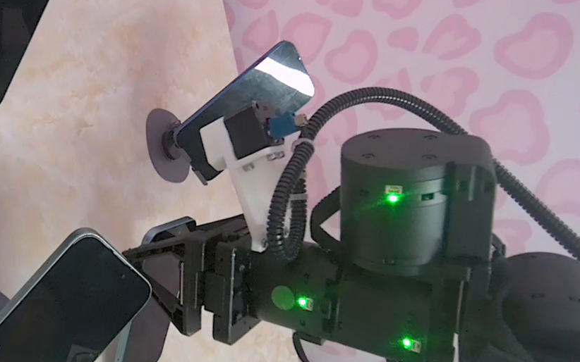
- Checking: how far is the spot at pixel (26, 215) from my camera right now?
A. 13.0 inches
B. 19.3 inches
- A.
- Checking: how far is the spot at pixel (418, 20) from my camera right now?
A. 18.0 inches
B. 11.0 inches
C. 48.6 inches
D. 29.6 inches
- D.
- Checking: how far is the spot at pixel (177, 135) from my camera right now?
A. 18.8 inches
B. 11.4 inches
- A.
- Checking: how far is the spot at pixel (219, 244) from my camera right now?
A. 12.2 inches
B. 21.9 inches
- A.
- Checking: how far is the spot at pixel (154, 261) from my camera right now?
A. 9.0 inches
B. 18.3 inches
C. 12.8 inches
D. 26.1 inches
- C.
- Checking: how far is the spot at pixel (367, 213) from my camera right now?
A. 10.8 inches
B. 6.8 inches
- A.
